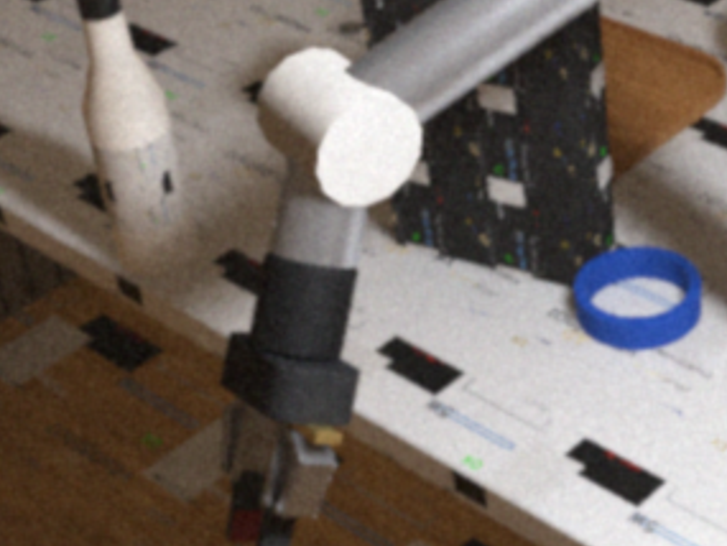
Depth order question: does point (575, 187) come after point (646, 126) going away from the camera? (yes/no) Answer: No
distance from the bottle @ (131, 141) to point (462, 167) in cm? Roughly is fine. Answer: 24 centimetres
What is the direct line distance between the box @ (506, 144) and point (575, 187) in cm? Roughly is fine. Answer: 6 centimetres
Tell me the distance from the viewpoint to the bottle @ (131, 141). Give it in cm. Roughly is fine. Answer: 137 centimetres
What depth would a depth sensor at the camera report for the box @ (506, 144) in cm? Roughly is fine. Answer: 130 centimetres
